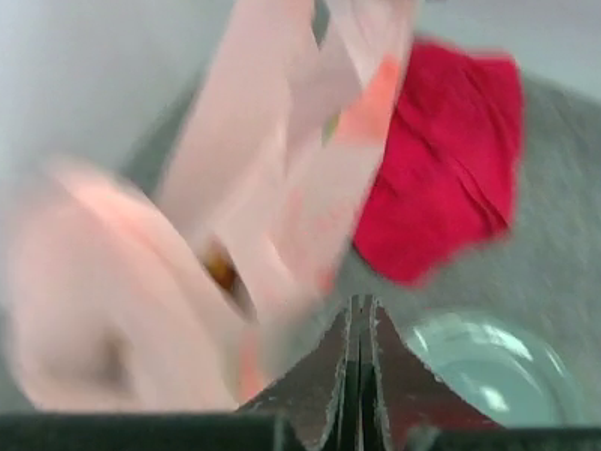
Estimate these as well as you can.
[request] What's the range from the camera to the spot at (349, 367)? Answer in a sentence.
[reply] In camera coordinates, the spot at (349, 367) has a depth of 3.9 in.
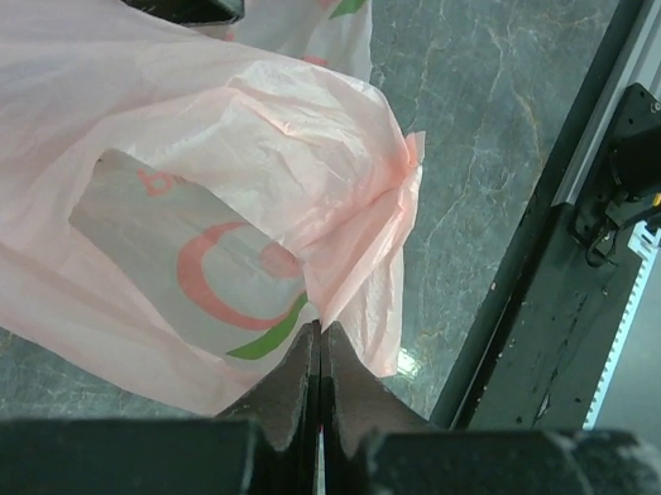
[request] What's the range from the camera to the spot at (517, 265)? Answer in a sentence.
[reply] In camera coordinates, the spot at (517, 265) has a depth of 18.3 in.
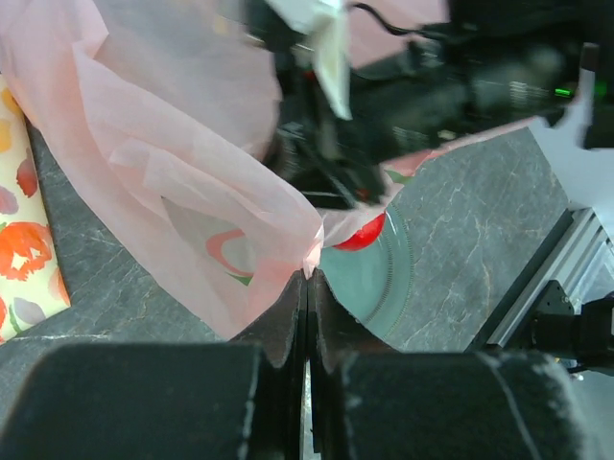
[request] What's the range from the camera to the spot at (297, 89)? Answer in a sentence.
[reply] In camera coordinates, the spot at (297, 89) has a depth of 7.1 in.
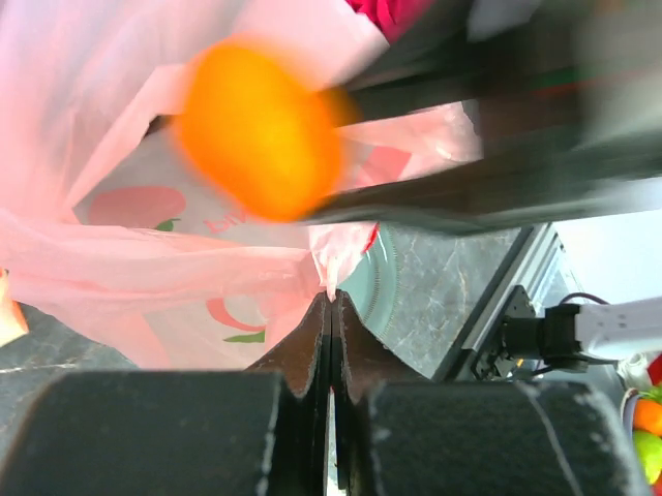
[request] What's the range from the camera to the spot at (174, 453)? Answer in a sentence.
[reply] In camera coordinates, the spot at (174, 453) has a depth of 1.2 in.
